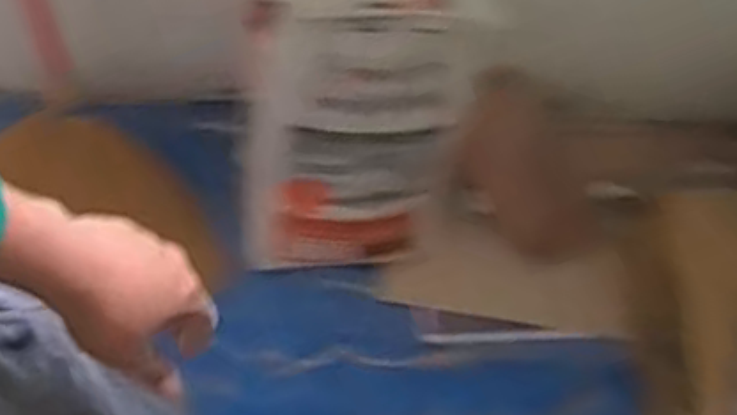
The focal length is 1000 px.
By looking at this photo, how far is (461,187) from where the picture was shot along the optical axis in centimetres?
149.1

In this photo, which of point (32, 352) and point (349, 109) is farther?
point (349, 109)

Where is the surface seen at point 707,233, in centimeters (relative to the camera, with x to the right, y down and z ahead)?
(42.0, 3.0, 133.4)

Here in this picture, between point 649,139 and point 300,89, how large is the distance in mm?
595

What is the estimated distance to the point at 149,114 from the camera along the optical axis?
1.488 metres

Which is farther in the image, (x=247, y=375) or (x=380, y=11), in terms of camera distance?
(x=247, y=375)

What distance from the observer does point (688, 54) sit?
4.519 feet

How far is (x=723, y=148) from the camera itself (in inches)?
60.82

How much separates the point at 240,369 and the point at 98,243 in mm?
877

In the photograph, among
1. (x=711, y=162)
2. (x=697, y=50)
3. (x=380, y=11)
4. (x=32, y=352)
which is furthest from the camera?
(x=711, y=162)

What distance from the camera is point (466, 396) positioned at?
144.7cm

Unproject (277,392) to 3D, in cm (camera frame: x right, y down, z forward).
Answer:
(-12.9, 25.8, 141.5)

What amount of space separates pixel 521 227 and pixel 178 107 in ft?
1.752

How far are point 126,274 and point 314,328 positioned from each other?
0.885 metres

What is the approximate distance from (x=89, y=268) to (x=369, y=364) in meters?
0.936

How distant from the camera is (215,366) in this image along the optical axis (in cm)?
140.5

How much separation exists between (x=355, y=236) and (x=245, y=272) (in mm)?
169

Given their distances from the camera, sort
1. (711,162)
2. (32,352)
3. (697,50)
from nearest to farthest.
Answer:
(32,352), (697,50), (711,162)

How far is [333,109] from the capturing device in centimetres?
121.1

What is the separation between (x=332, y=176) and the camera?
130.2cm

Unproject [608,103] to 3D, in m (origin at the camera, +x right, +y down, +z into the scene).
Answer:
(0.342, -0.151, 1.503)

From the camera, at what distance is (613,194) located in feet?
4.774

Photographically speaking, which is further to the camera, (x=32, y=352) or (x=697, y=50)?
(x=697, y=50)
